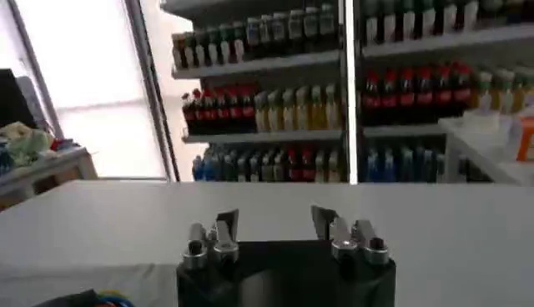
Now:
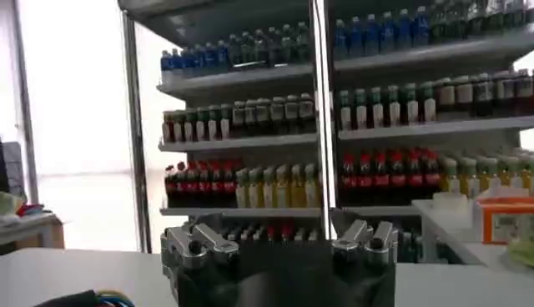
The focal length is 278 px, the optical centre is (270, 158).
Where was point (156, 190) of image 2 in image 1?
[175, 118]
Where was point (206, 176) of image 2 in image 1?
[224, 103]
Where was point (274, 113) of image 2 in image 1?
[292, 30]
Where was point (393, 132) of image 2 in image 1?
[423, 45]
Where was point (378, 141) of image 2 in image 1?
[405, 56]
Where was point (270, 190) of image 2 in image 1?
[290, 114]
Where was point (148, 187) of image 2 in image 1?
[167, 114]
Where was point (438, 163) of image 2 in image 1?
[471, 77]
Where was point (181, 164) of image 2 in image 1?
[196, 92]
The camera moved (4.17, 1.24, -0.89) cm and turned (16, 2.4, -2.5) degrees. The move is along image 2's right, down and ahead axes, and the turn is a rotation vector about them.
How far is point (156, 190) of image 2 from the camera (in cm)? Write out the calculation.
Same point in image 1: (175, 118)
Lens distortion: small
With the camera's turn undone = (175, 118) rotated by (-16, -2.4, 2.5) degrees = (162, 192)
Disparity in x = 162 - 156 = 6 px, too small to triangulate
Depth by eye ≈ 231.6 cm
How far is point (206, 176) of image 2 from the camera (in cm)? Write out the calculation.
Same point in image 1: (224, 103)
Lens distortion: small
With the camera's turn undone = (224, 103) rotated by (-16, -2.4, 2.5) degrees = (213, 179)
Disparity in x = 213 - 206 = 7 px, too small to triangulate
Depth by eye ≈ 149.3 cm
